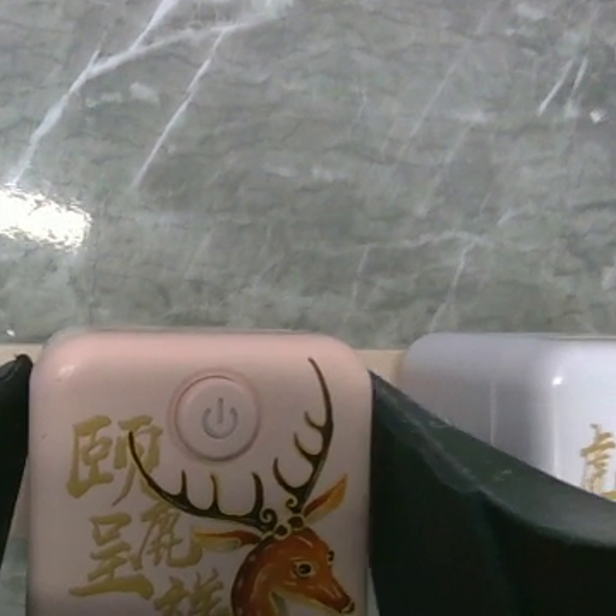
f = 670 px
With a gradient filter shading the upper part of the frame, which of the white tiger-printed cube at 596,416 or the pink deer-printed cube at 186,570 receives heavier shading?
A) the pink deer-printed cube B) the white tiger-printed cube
B
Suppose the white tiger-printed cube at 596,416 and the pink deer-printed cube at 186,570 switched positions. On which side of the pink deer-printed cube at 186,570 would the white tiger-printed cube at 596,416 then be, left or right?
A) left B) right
A
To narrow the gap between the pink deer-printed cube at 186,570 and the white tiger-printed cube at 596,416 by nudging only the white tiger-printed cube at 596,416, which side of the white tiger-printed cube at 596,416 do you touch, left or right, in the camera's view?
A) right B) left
A
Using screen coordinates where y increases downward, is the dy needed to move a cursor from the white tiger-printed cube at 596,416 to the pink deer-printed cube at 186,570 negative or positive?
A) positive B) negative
A
